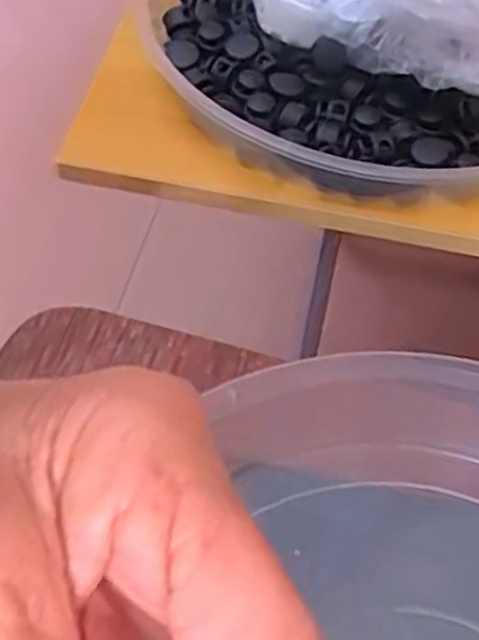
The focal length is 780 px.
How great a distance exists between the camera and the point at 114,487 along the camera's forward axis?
126 millimetres

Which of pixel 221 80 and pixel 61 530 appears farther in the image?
pixel 221 80

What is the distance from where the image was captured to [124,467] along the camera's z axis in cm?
12.8

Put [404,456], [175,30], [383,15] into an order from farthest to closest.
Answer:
[175,30] → [383,15] → [404,456]

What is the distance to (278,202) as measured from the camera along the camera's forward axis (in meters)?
0.340

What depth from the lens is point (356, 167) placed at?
12.06 inches

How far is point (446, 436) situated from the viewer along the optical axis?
0.262 m

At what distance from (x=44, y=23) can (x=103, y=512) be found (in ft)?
6.432

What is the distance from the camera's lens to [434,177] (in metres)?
0.307

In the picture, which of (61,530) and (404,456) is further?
(404,456)

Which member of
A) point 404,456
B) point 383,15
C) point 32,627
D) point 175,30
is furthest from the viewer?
point 175,30

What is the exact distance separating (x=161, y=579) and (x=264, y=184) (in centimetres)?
24.0

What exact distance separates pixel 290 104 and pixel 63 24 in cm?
169.7

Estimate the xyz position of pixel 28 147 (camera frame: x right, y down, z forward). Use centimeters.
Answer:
(-56.2, -46.1, 201.8)

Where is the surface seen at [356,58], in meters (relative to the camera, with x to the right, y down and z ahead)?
(0.054, -0.120, 0.345)

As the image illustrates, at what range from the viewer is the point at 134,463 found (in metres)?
0.128

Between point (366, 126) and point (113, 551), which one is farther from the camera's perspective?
point (366, 126)

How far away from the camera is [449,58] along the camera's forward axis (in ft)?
1.086

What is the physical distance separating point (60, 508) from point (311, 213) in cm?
23.6

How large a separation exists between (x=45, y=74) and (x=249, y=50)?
1715 millimetres

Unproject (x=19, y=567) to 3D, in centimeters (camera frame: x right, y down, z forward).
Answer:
(-3.4, 3.7, 12.3)

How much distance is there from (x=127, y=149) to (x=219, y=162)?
0.141ft

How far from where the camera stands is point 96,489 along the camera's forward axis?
0.415 feet
